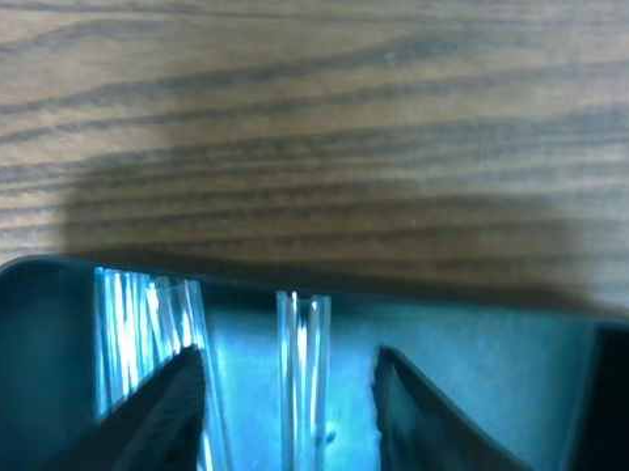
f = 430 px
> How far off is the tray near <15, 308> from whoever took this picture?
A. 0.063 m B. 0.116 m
B. 0.116 m
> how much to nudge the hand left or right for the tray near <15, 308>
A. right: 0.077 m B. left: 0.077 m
B. left: 0.077 m
